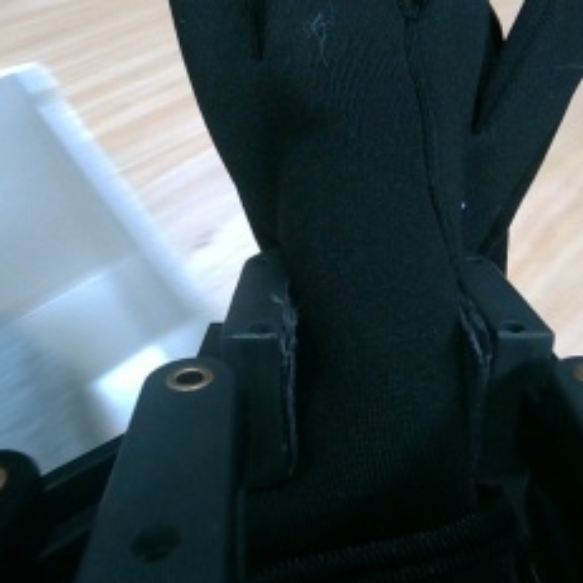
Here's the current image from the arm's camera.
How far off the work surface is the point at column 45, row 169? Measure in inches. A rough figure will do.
It's 4 inches up.
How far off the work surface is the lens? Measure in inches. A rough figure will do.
It's 12 inches up.
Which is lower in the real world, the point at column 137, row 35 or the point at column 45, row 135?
The point at column 137, row 35 is lower.
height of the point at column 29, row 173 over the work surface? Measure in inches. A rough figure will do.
It's 4 inches up.
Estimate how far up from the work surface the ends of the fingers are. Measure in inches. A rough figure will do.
The drop is 8 inches.
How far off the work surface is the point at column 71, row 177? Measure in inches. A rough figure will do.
It's 3 inches up.
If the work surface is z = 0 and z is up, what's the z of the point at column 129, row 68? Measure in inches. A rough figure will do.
It's 0 inches up.
